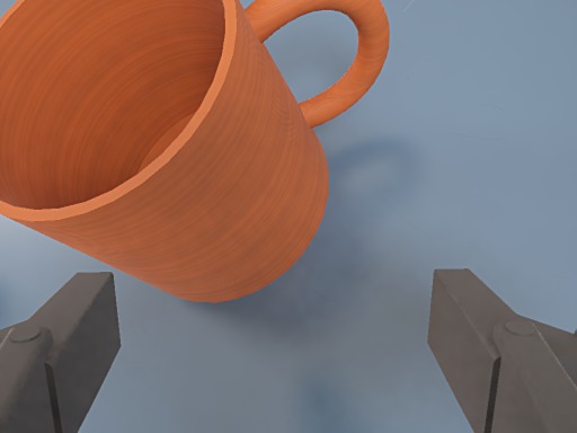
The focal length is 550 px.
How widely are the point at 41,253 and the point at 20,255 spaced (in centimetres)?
1.1

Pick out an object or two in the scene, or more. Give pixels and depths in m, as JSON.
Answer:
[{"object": "mug", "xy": [135, 99], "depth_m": 0.217}]

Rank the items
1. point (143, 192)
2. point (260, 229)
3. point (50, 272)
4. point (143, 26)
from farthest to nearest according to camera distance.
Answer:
1. point (50, 272)
2. point (143, 26)
3. point (260, 229)
4. point (143, 192)

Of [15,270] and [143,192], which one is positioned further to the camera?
[15,270]

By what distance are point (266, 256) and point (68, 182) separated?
7.6 cm

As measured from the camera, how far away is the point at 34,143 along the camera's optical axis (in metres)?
0.183

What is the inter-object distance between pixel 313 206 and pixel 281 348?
0.050 meters

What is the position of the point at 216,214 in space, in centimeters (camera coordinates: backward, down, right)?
(-15.1, 0.0, -2.0)

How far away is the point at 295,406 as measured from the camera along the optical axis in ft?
0.594

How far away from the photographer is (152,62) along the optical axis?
0.679 ft

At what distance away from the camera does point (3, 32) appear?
168 millimetres

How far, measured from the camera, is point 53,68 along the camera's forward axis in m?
0.186

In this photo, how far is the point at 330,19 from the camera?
0.775 ft

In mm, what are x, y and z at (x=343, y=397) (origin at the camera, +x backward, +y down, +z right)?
(-177, 58, 18)

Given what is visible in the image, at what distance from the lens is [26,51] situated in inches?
6.92

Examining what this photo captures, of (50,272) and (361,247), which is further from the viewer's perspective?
(50,272)

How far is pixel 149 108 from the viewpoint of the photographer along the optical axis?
224 mm

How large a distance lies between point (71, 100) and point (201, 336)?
0.097 metres
